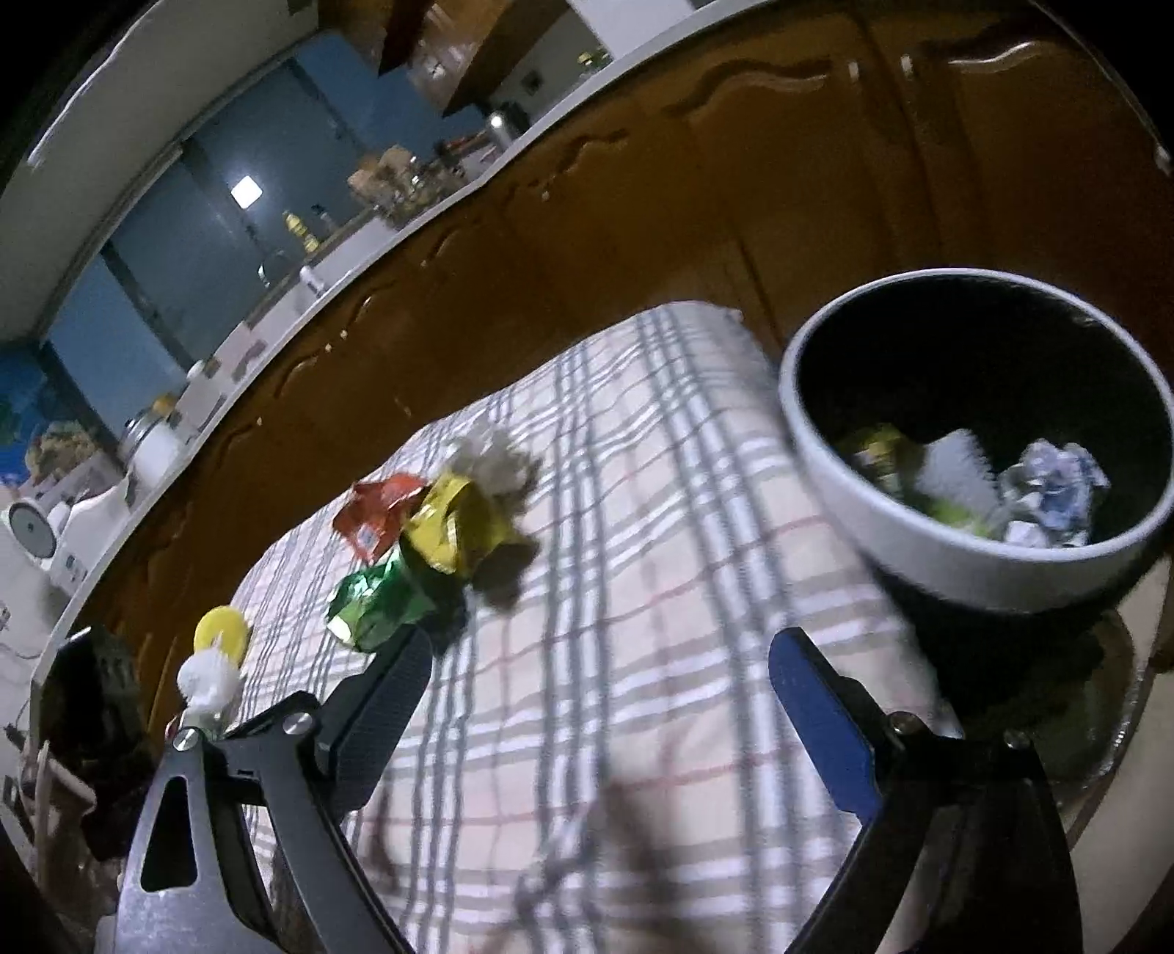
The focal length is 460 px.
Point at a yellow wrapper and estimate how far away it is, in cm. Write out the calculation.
Location: (458, 525)
Edge pixels: (425, 559), (491, 497)
Span in the image = √((491 − 425)² + (559 − 497)²) = 91 px
True span ≈ 4.8 cm
Distance = focal length × true span / span in the image = 460 × 4.8 / 91 = 24.3 cm
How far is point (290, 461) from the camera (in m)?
1.309
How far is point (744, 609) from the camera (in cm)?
15.0
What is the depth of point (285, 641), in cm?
35.8
